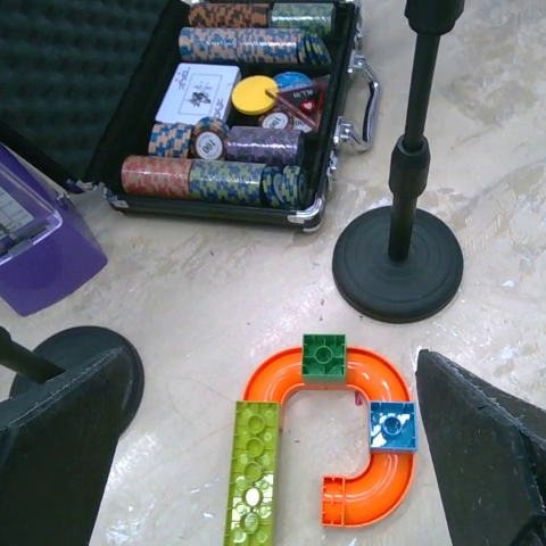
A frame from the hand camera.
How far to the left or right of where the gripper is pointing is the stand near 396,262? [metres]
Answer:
About 0.090 metres to the right.
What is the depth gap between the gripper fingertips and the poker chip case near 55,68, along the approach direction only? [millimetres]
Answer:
It's 356 millimetres.
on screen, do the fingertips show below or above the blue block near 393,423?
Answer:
The fingertips appear above the blue block near 393,423 in the photo.
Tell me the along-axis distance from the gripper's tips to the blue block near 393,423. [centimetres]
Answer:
Approximately 6.5 centimetres.
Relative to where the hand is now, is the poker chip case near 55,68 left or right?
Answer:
Left, I think.
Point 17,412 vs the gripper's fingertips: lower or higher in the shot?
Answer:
In the shot, point 17,412 appears lower than the gripper's fingertips.
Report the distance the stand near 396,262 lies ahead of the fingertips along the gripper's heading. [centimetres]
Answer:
20.0 centimetres or so.
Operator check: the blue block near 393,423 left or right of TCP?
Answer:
Right, no doubt.
